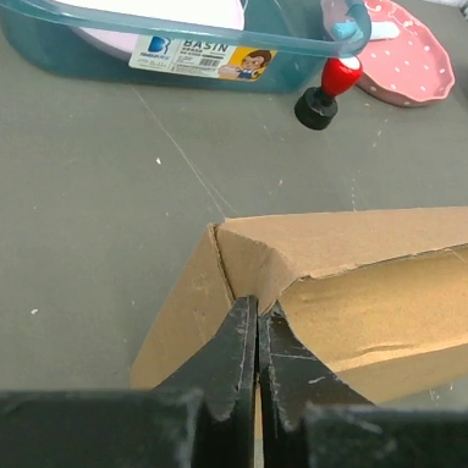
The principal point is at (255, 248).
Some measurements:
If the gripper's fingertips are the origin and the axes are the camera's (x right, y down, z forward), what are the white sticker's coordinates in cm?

-8.0, -17.9, 23.9

